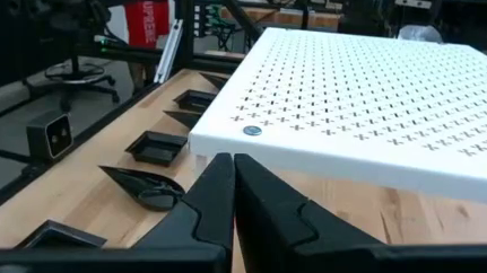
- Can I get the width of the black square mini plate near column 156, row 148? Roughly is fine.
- roughly 6 cm
